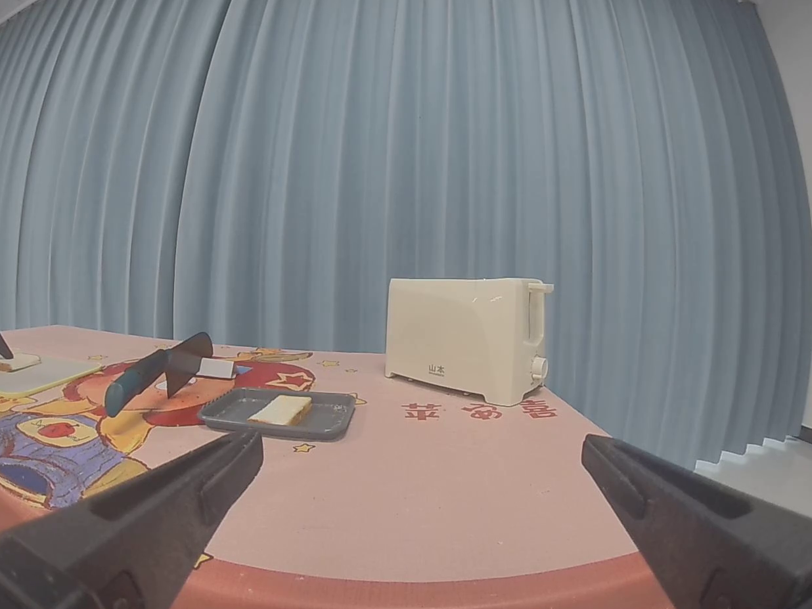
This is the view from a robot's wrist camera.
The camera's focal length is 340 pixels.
Q1. is the cream toaster near (x=462, y=335) thinner than 9 cm across
Write 1 for yes and 0 for no.
A1. 0

Q2. Longest visible extent of the cream toaster near (x=462, y=335), in centimeters?
A2. Physically, the cream toaster near (x=462, y=335) is about 23.9 cm in length.

Q3. Please report the distance between the lens and the cream toaster near (x=462, y=335). [centimeters]
A3. The range from the camera to the cream toaster near (x=462, y=335) is 44.8 cm.

